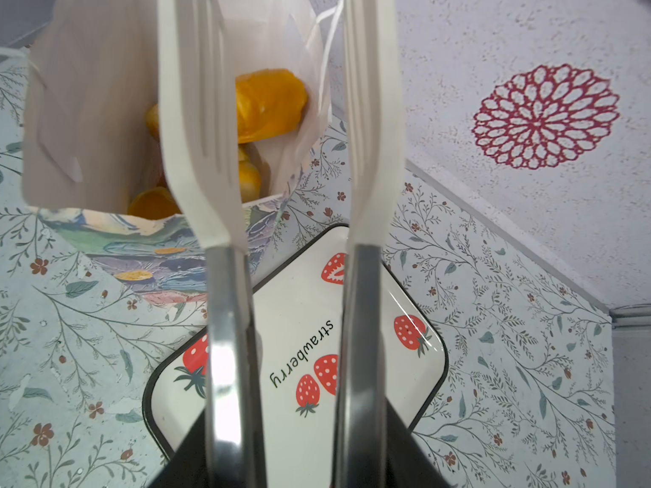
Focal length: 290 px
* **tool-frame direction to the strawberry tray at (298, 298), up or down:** down
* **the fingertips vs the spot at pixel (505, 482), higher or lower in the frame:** higher
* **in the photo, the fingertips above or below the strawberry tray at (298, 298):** below
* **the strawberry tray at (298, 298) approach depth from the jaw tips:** 25 cm
